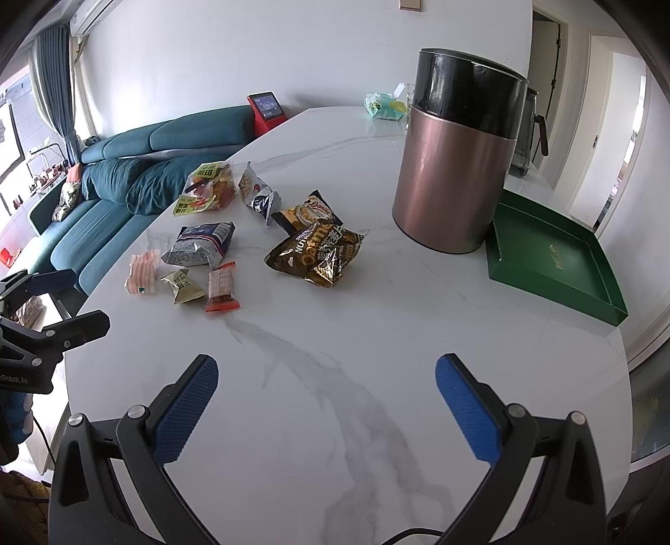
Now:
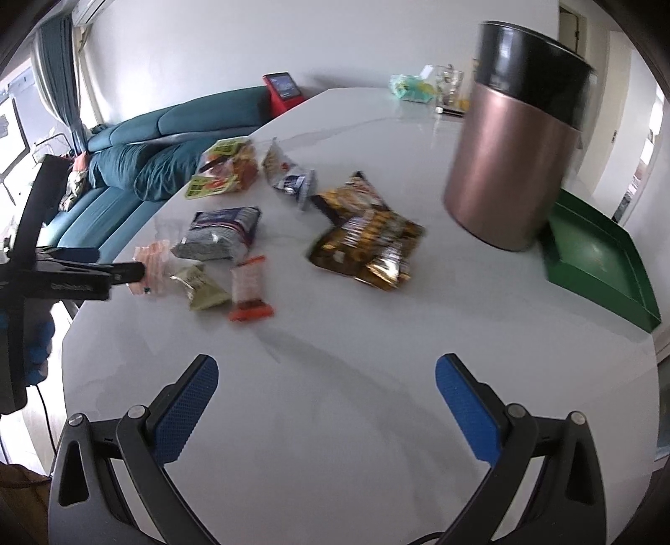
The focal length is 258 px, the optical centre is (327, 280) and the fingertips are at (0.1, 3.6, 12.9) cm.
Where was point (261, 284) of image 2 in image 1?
[231, 284]
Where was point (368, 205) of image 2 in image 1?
[317, 219]
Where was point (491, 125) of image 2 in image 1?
[427, 144]
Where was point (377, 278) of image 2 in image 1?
[321, 279]
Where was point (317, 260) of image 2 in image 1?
[274, 265]
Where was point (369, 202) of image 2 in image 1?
[320, 216]
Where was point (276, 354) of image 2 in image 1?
[241, 339]
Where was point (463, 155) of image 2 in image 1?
[405, 172]
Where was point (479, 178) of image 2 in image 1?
[419, 192]
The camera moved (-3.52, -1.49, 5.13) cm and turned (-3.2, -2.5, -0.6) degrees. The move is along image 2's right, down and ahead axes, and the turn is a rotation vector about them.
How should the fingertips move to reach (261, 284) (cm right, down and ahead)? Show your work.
In image 1: (231, 284)
Lens distortion: too large to triangulate
Estimated depth ≈ 21.4 cm
Right of the camera = (x − centre x) × depth / focal length = (261 − 327) × 21.4 / 258 = -5.5 cm
Down from the camera = (y − centre y) × depth / focal length = (284 − 280) × 21.4 / 258 = 0.3 cm
From the fingertips = (right, down, depth) − fingertips = (-5.5, 0.3, 21.4) − (0.1, 3.6, 12.9) = (-5.6, -3.3, 8.5) cm
Between the fingers? no
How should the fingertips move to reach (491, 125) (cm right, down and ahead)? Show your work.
In image 1: (427, 144)
Lens distortion: too large to triangulate
Estimated depth ≈ 17.0 cm
Right of the camera ≈ 15.2 cm
Down from the camera ≈ -14.3 cm
From the fingertips = (right, down, depth) − fingertips = (15.2, -14.3, 17.0) − (0.1, 3.6, 12.9) = (15.1, -17.9, 4.1) cm
Between the fingers? no
